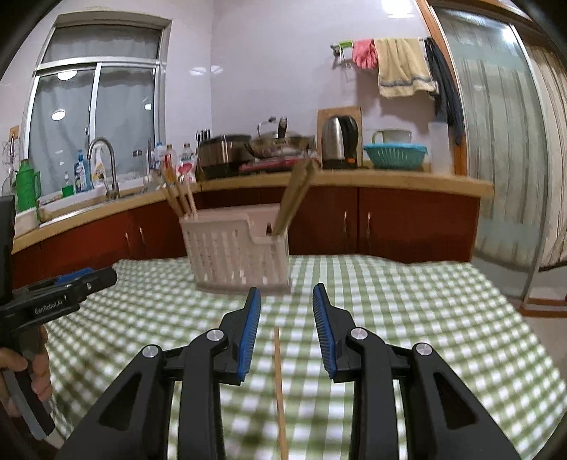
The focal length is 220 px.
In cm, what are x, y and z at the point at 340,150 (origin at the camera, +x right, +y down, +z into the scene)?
(21.7, -30.8, 78.5)

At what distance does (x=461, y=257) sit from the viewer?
471mm

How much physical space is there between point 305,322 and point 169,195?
298 mm

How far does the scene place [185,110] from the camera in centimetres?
137.5

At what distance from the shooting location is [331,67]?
990mm

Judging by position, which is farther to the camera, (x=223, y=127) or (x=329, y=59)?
(x=223, y=127)

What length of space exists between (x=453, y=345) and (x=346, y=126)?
78.0cm

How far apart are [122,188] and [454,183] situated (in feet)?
5.169

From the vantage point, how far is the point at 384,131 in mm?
812

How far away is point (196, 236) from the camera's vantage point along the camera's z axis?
0.352 metres

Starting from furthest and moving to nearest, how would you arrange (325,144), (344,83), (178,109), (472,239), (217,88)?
(217,88), (178,109), (344,83), (325,144), (472,239)

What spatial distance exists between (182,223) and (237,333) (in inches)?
12.48

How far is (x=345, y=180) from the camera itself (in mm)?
598

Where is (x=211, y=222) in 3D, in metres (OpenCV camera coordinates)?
(-0.113, -0.012, 0.333)

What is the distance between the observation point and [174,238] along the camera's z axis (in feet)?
2.879

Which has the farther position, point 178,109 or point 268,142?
point 178,109

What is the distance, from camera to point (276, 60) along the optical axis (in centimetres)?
114.5

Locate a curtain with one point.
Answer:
(499,140)
